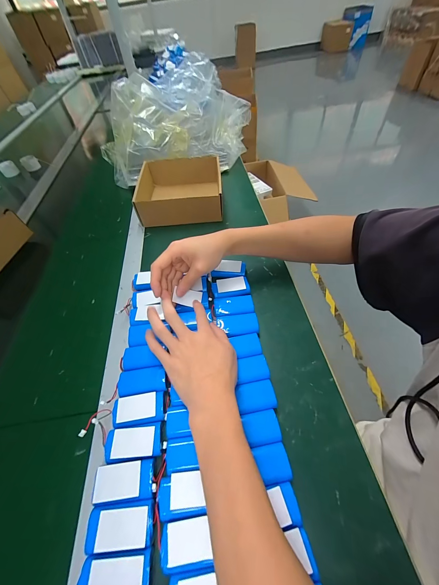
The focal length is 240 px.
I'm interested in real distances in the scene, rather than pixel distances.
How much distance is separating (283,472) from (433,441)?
180 millimetres

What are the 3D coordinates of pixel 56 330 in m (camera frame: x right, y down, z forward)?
(-0.290, 0.067, 0.417)

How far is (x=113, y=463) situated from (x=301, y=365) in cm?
27.2

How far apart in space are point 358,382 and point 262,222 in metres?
0.837

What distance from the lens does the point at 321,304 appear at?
120.7cm

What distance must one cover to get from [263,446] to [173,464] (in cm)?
10.7

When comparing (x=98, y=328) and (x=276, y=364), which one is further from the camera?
(x=98, y=328)

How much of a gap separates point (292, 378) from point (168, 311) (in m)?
0.203

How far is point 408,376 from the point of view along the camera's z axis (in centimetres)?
80.4

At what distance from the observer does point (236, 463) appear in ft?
0.712

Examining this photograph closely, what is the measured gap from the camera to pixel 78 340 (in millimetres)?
406

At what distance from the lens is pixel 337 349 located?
1.082 metres

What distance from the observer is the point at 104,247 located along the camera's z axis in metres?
0.556

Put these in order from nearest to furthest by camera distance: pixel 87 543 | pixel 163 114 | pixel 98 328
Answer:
pixel 87 543 → pixel 98 328 → pixel 163 114

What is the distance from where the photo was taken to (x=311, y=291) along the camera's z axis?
124.3 centimetres

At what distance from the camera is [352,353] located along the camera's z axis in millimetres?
1060

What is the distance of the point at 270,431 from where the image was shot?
0.290 metres

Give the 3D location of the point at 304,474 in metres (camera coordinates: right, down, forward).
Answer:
(0.098, 0.211, 0.272)

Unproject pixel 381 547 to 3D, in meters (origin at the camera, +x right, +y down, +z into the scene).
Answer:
(0.160, 0.252, 0.233)

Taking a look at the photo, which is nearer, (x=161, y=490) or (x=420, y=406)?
(x=161, y=490)

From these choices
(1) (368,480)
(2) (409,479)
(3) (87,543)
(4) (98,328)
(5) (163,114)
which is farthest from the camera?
(5) (163,114)

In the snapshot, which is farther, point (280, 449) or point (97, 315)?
point (97, 315)

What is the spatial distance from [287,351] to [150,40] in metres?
2.633
